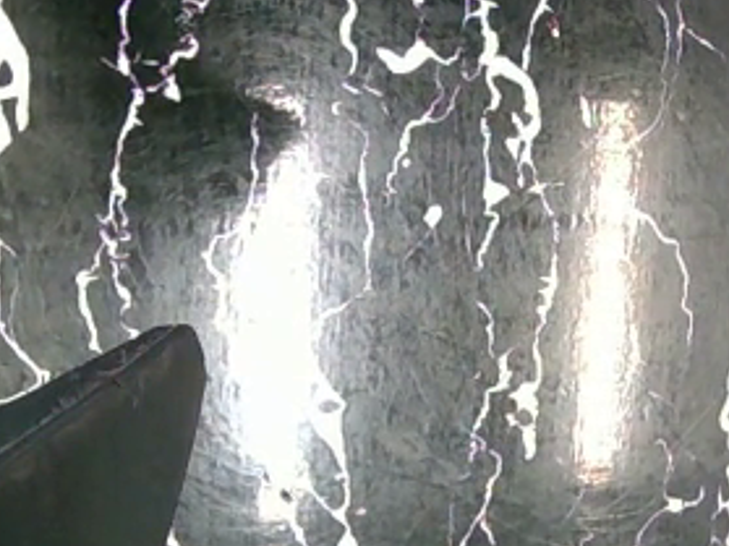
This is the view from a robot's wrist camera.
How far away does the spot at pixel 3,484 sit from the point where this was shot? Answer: 9.7 centimetres
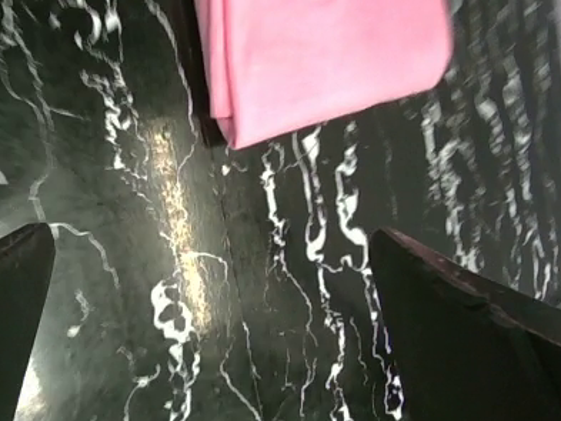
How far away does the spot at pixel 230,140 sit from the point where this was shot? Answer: 34.9 centimetres
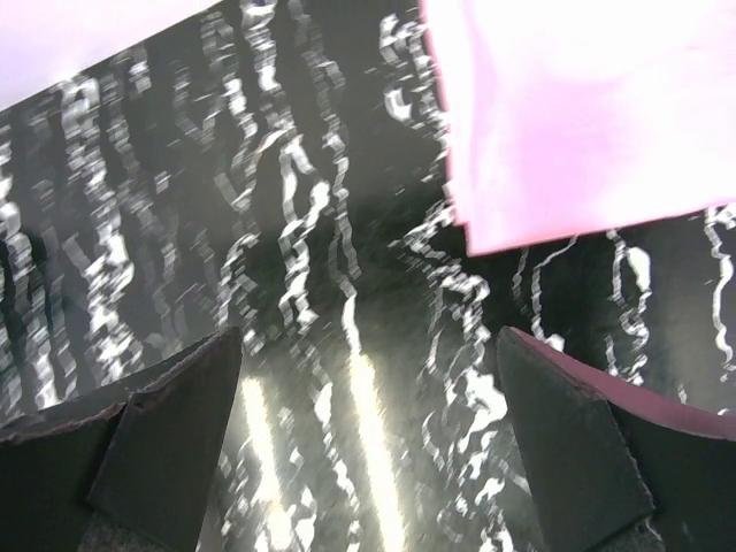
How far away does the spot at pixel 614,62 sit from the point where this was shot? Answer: 27.0 centimetres
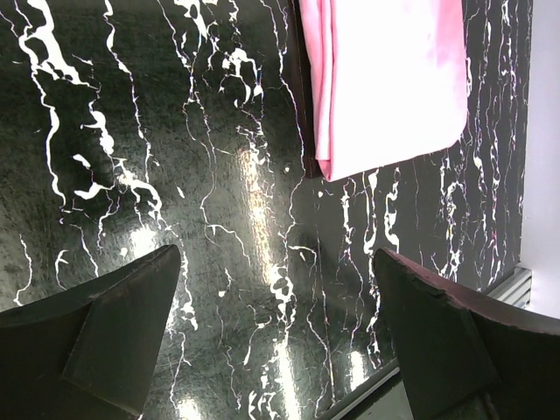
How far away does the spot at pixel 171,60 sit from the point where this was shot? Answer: 24.4 centimetres
